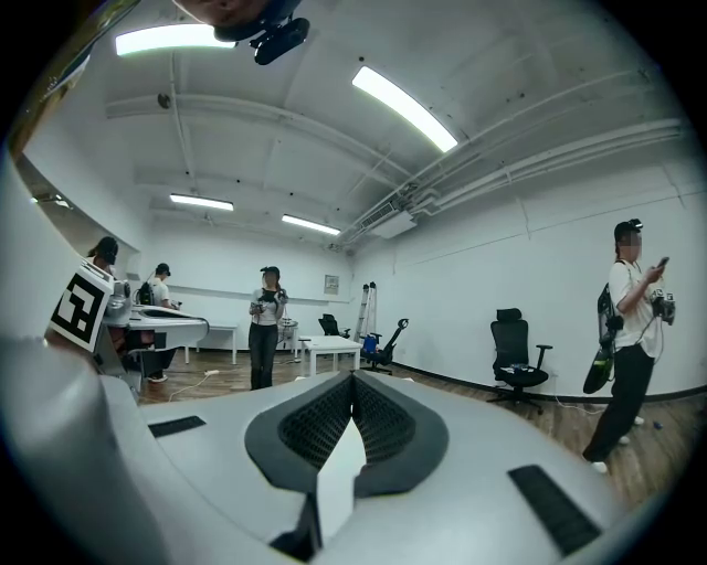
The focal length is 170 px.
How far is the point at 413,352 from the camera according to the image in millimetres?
3053

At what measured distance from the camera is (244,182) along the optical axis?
8.425 ft

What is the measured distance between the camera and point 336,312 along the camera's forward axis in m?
4.935

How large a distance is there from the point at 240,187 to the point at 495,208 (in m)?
4.586

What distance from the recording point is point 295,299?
14.206 feet

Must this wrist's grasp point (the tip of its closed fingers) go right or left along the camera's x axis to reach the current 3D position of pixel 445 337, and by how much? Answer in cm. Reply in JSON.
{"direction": "right", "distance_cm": 156.1}

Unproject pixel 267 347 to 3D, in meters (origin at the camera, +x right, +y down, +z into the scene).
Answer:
(-1.072, 0.742, 1.890)

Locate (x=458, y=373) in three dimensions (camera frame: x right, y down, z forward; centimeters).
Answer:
(168.8, 137.6, 224.1)

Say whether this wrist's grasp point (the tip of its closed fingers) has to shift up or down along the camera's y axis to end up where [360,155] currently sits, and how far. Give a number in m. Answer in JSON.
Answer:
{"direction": "up", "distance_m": 2.211}

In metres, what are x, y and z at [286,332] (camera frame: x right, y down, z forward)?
(-1.744, 1.171, 4.098)

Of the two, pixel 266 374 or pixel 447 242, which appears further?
pixel 447 242

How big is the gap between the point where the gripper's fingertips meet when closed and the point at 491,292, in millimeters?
2776

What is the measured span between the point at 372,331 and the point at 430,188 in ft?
11.023

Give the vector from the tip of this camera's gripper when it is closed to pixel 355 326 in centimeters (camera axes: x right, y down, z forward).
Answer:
(5.1, 106.8, 469.2)

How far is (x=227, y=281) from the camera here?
344.0 cm

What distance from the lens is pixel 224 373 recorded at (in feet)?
7.164

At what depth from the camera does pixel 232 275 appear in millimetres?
3526

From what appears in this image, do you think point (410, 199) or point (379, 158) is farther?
point (410, 199)

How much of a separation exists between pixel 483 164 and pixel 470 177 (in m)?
0.304

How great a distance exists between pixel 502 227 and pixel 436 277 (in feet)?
4.461

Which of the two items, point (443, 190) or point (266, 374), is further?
point (443, 190)

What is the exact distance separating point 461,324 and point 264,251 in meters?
4.610

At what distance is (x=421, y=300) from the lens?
3.078 meters

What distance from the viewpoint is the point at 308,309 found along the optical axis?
4506 mm

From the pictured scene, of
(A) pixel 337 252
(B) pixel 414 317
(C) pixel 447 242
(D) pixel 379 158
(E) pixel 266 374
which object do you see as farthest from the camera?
(A) pixel 337 252

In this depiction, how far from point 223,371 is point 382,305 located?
355.0 cm

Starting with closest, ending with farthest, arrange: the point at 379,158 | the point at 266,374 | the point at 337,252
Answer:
the point at 266,374 → the point at 379,158 → the point at 337,252
